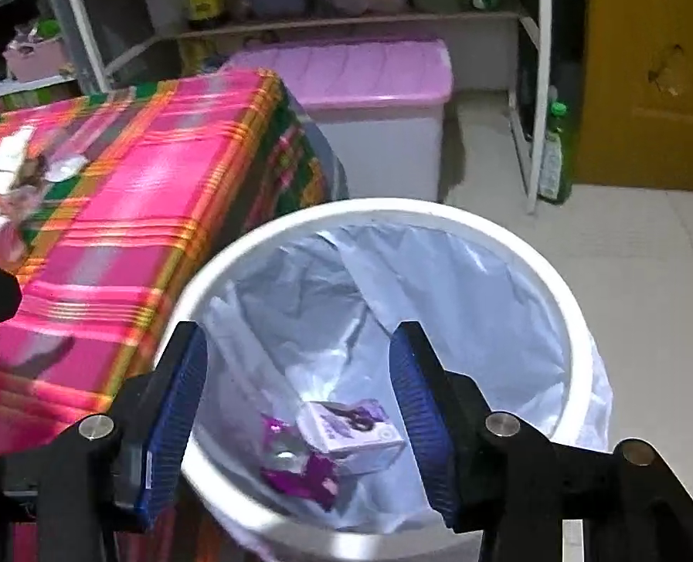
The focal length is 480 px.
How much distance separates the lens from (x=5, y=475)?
6.1cm

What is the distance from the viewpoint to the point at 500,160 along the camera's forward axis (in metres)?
1.187

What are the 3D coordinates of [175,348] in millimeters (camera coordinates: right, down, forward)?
(-38, 16, 102)

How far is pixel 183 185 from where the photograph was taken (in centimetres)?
33.6

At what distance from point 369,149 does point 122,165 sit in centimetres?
61.3

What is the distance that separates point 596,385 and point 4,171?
48.2 centimetres

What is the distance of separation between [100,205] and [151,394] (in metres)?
0.299

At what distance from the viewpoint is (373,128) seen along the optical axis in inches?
34.35

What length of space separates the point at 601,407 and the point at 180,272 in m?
0.258

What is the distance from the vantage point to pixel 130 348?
9.21 inches

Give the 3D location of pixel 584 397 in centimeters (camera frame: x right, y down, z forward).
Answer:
(12.1, 6.2, 21.6)

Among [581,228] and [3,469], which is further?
[581,228]

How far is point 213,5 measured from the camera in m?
1.058

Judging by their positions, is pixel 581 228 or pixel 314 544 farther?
pixel 581 228

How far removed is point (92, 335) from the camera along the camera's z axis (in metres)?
0.238

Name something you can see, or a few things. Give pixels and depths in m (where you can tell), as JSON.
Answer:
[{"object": "pink-lidded storage box", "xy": [375, 100], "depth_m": 0.821}, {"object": "white trash bin", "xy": [576, 316], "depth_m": 0.252}, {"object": "purple milk carton", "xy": [352, 428], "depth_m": 0.324}, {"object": "green bottle", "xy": [553, 162], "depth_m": 0.959}, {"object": "purple snack bag", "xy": [306, 471]}]

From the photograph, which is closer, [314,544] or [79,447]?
[79,447]

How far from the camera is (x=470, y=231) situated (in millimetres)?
318
